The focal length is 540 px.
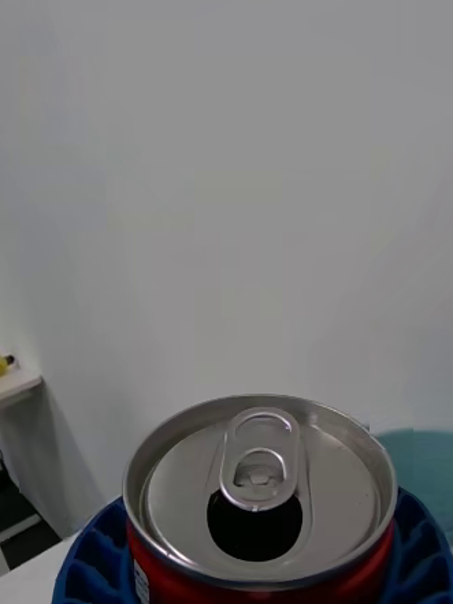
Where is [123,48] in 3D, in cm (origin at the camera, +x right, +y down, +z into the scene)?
(-12.1, -30.1, 65.4)

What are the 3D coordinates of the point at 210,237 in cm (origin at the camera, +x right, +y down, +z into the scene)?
(-1.8, -7.4, 62.3)

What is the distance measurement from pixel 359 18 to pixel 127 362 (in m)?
0.725

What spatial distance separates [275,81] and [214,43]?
0.304 feet

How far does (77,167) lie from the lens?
885 millimetres

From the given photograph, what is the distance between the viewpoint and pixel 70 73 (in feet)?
2.628

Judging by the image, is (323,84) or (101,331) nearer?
(323,84)

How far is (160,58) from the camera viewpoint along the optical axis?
59.4 cm

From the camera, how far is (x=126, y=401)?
105.2 centimetres

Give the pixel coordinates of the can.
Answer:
[262,537]

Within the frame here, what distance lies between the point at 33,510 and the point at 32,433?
99.8cm

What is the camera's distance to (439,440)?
1.354 feet

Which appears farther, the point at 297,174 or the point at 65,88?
the point at 65,88

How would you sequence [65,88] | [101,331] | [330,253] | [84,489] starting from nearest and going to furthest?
1. [330,253]
2. [65,88]
3. [101,331]
4. [84,489]

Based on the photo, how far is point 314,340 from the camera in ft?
1.734

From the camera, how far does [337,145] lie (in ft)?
1.410

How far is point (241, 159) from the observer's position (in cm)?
53.4

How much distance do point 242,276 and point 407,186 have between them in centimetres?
24.3
